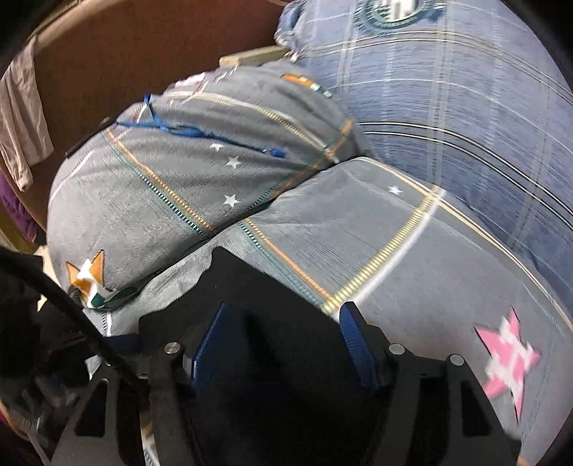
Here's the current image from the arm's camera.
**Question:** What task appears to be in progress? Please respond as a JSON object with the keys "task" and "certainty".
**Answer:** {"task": "handling a dark item on a patterned fabric surface", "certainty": "low"}

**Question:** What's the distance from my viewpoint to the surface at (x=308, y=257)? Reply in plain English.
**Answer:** It's roughly 8 inches from the lens.

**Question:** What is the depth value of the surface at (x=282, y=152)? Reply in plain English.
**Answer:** Around 10 inches.

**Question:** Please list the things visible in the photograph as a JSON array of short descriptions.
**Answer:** ["black gripper parts", "dark item", "grey-blue fabric with star and stripe patterns", "blue denim-look fabric", "dark brown surface in the background"]

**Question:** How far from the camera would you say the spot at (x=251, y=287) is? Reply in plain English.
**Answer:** I'd estimate 7 inches.

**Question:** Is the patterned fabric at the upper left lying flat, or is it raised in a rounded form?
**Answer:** It is raised in a rounded form.

